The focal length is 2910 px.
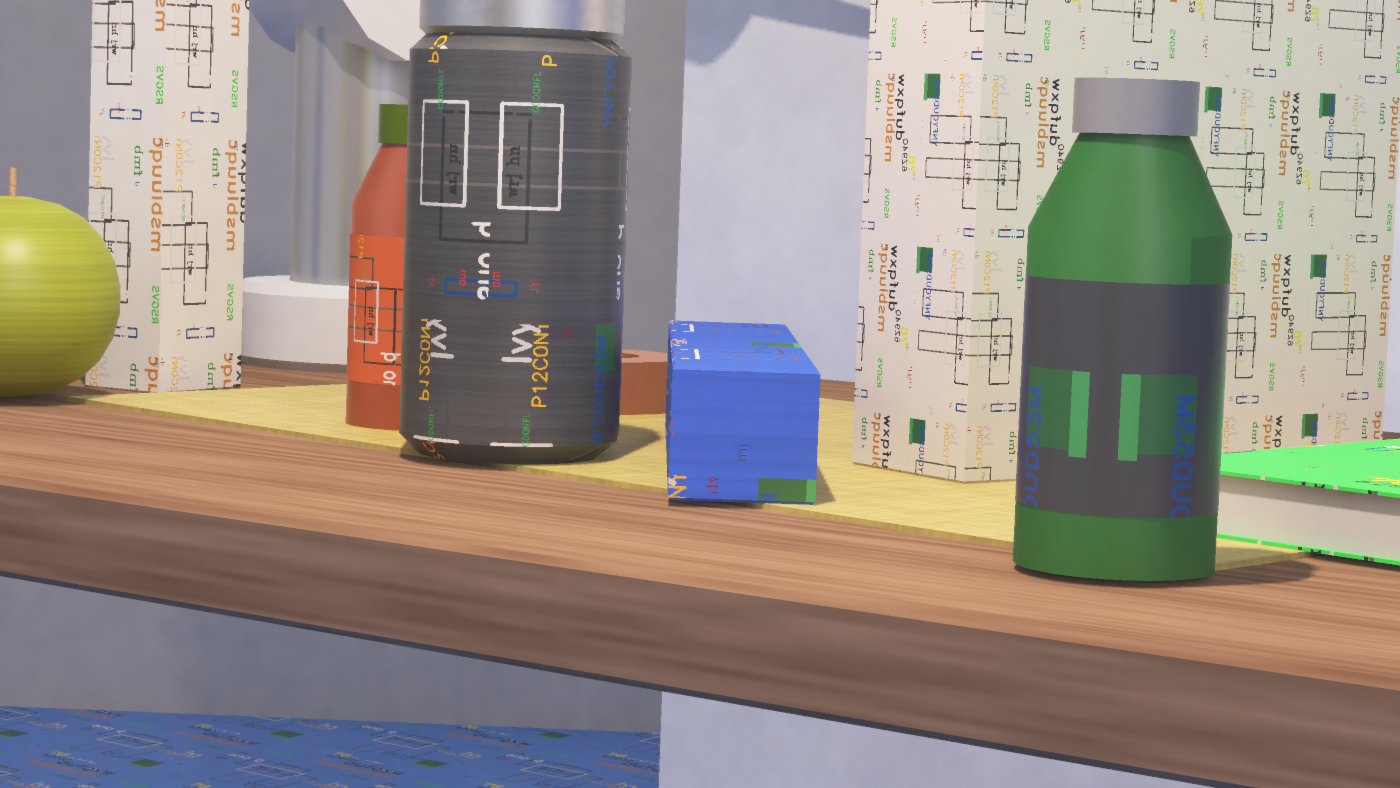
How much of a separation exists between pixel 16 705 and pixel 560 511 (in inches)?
121.58

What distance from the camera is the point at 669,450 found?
810mm

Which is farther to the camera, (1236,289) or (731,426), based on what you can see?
(1236,289)

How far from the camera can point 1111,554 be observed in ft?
2.248

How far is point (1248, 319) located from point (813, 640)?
1.070 feet

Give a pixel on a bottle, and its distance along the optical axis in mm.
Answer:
(1124, 345), 681 mm

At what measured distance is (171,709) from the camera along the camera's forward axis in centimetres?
373.1

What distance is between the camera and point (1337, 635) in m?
0.628

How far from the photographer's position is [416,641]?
28.64 inches

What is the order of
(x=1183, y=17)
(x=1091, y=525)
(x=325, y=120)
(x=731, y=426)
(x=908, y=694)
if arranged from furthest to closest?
(x=325, y=120) → (x=1183, y=17) → (x=731, y=426) → (x=1091, y=525) → (x=908, y=694)

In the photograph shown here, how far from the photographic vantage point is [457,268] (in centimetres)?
87.2

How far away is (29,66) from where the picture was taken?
366.5 centimetres

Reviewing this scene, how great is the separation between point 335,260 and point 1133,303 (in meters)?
0.600

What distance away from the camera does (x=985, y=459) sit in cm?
87.5

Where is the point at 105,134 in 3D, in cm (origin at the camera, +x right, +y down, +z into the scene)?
(-22.2, -9.7, 108.7)

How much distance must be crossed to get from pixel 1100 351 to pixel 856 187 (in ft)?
2.817

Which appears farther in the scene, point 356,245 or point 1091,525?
point 356,245

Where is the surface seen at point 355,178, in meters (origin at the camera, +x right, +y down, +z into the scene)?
(-0.144, -0.090, 1.217)
